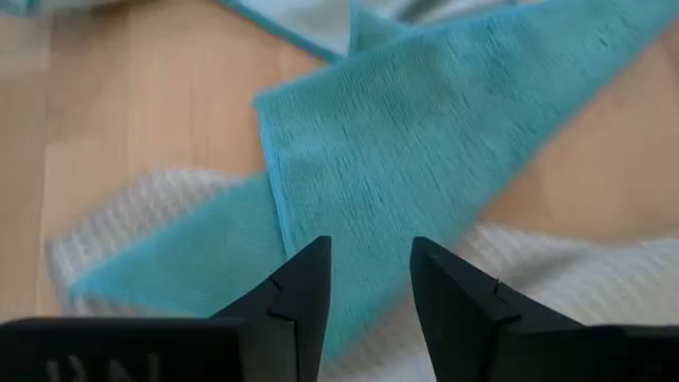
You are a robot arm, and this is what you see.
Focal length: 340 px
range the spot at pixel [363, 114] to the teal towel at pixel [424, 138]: 0.038 m
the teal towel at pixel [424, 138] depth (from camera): 0.197 m
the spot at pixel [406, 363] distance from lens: 0.174 m
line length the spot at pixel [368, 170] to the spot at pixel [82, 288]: 0.166 m
